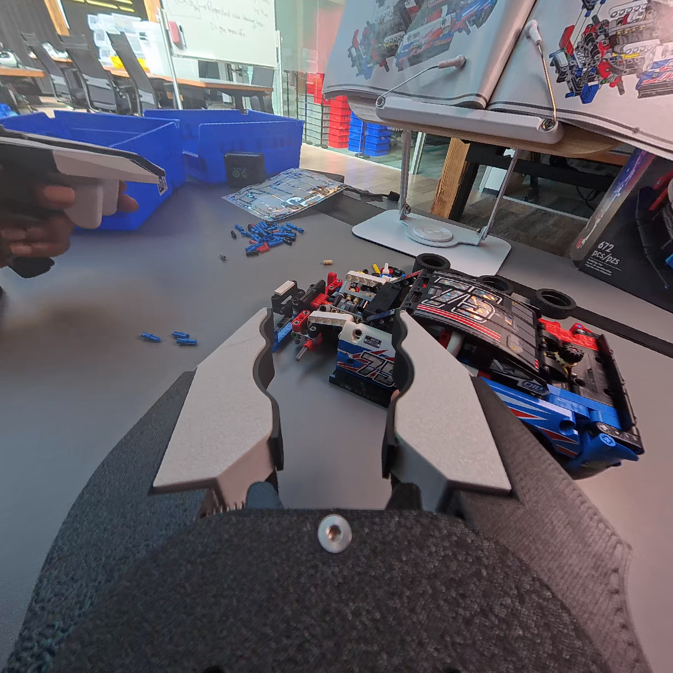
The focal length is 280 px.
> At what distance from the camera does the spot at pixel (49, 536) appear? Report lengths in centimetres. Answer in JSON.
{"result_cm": 14}
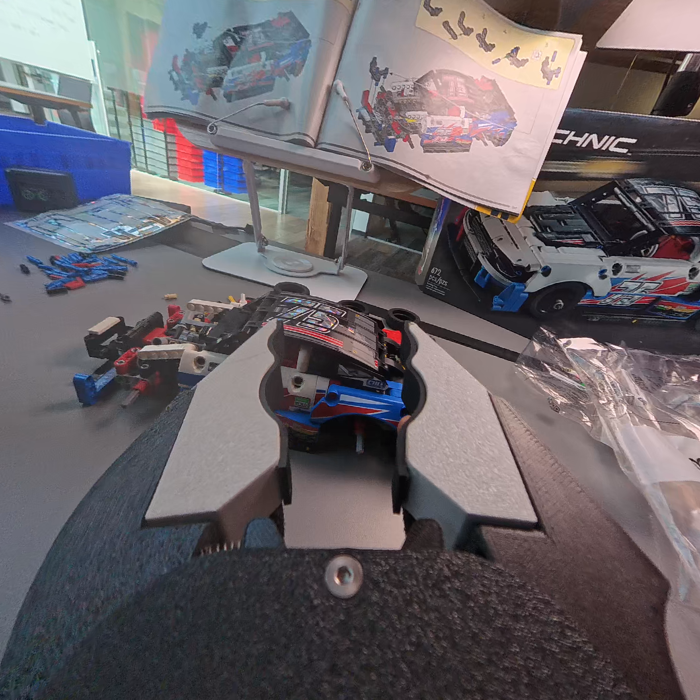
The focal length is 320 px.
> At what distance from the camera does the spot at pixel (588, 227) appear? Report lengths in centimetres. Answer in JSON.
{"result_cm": 38}
